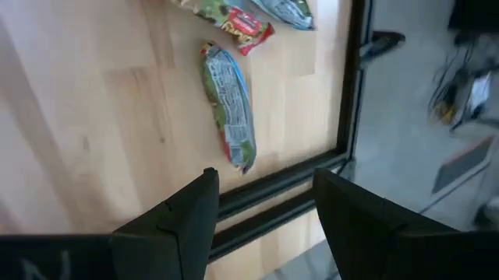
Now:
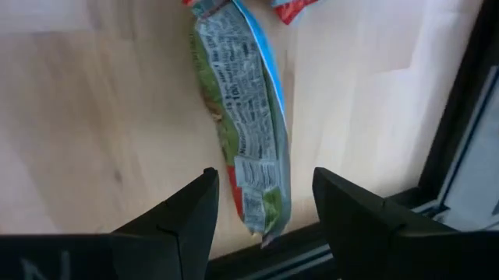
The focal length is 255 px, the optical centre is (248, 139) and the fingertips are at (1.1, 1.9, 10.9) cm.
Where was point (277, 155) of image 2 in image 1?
[247, 121]
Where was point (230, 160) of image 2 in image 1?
[222, 128]
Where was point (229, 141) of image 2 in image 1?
[220, 116]
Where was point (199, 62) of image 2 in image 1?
[206, 77]
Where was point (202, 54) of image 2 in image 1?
[208, 73]
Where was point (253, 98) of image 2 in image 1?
[233, 92]
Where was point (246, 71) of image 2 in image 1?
[229, 80]
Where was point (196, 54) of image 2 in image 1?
[204, 73]
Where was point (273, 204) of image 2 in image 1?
[246, 148]
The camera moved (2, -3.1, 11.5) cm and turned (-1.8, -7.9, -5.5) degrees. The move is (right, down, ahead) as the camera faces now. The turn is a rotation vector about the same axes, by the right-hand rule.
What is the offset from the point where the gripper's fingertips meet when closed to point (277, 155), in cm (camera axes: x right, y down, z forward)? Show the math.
Match in image 1: (247, 121)
Lens distortion: small
Corrected for the turn = (247, 121) rotated by (1.8, 7.9, 5.5) degrees = (285, 114)
Shift in y = 114 - 155 = -41 px
Pixels from centre = 114 - 139 = -25 px
Depth = (focal length × move down - pixels from centre × move ahead) / shift = (255 × (-3.1) - (-25) × 11.5) / (-41) = (-790.5 - (-287.5)) / (-41) = -503 / (-41) = 12.3 cm
Right of the camera = (x - centre x) × depth / focal length = (277 - 248) × 12.3 / 255 = 1.4 cm
Down from the camera = (y - centre y) × depth / focal length = (155 - 139) × 12.3 / 255 = 0.8 cm
From the fingertips = (right, down, depth) - fingertips = (1.4, 0.8, 12.3) - (1.1, 1.9, 10.9) = (0.3, -1.1, 1.4) cm
Would the fingertips close on that exact spot? no
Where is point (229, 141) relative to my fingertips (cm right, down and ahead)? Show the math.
Match in image 1: (220, 116)
Lens distortion: small
Corrected for the turn = (220, 116) rotated by (1.8, 7.9, 5.5) degrees = (258, 107)
Shift in y = 107 - 141 = -34 px
Pixels from centre = 107 - 139 = -32 px
Depth = (focal length × move down - pixels from centre × move ahead) / shift = (255 × (-3.1) - (-32) × 11.5) / (-34) = (-790.5 - (-368)) / (-34) = -422.5 / (-34) = 12.4 cm
Right of the camera = (x - centre x) × depth / focal length = (229 - 248) × 12.4 / 255 = -0.9 cm
Down from the camera = (y - centre y) × depth / focal length = (141 - 139) × 12.4 / 255 = 0.1 cm
From the fingertips = (right, down, depth) - fingertips = (-0.9, 0.1, 12.4) - (1.1, 1.9, 10.9) = (-2.0, -1.8, 1.5) cm
Would the fingertips close on that exact spot? no
